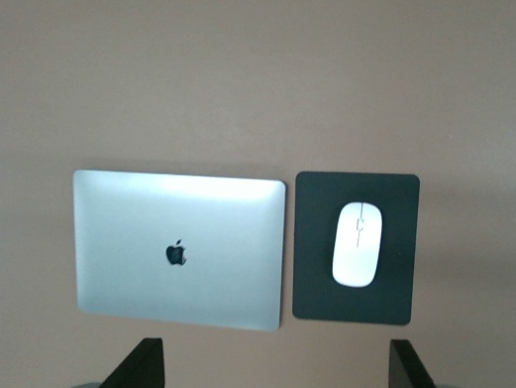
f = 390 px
> How far should the hand move laterally to line up with the mouse at (358, 239), in millimetres? Reply in plain English.
From here, 85 millimetres to the right.
> How far ahead along the tool axis is the mouse at (358, 239) from the TCP, in millimetres? Reply in plain English.
Approx. 342 millimetres.
